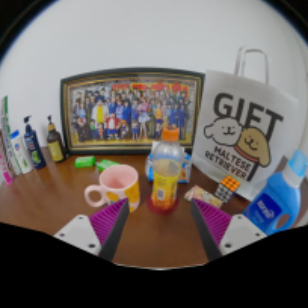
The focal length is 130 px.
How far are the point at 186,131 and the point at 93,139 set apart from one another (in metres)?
0.404

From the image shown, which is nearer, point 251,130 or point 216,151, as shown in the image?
point 251,130

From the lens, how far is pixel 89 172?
0.445 metres

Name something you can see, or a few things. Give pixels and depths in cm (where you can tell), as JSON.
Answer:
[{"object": "clear bottle", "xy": [168, 171]}, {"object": "pink mug", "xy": [115, 184], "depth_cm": 35.1}, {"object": "blue spray bottle", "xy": [281, 194]}, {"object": "white gift bag", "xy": [242, 133], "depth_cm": 30.7}, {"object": "framed group photograph", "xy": [130, 111], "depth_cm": 49.1}]

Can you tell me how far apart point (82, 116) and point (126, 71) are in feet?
0.841

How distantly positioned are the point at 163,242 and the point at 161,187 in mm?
131

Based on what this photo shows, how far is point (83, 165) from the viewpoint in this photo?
46.5 centimetres

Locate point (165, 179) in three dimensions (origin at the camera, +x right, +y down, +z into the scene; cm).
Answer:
(2.2, 5.0, 26.3)

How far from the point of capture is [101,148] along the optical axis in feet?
1.737

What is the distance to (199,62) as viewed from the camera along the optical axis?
1.435 ft

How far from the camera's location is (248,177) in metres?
0.318

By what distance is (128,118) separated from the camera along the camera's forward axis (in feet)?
1.645

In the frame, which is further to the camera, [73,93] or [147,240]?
[73,93]

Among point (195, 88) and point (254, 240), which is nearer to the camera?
point (254, 240)

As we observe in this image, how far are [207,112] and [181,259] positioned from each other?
1.359 feet

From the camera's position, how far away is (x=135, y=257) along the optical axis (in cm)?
21.5

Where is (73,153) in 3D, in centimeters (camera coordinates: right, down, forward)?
(-37.3, -0.1, 52.5)

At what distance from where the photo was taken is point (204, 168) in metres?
0.455
